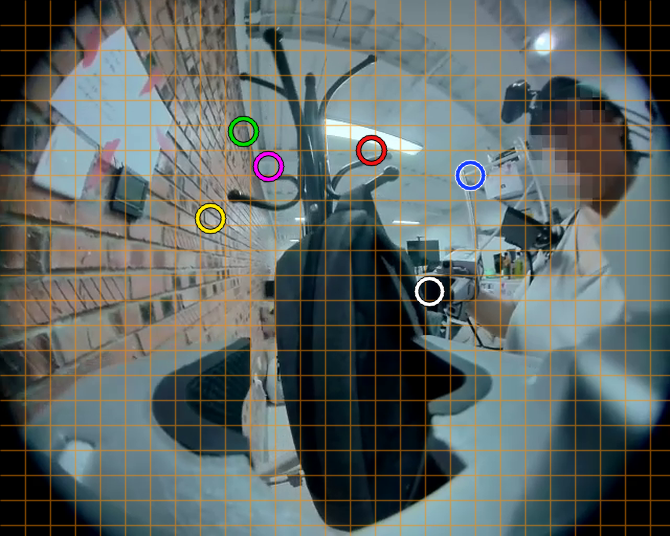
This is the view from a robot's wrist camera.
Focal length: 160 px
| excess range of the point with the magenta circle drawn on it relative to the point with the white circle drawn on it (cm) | 183.7 |
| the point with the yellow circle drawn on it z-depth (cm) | 58.0 |
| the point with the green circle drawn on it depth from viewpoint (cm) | 87.6 |
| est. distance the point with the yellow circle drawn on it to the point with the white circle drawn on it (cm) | 85.1 |
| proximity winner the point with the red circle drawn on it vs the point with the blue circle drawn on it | point with the blue circle drawn on it |
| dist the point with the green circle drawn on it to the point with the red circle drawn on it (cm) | 186.3 |
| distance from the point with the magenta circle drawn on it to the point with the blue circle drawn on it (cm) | 262.9 |
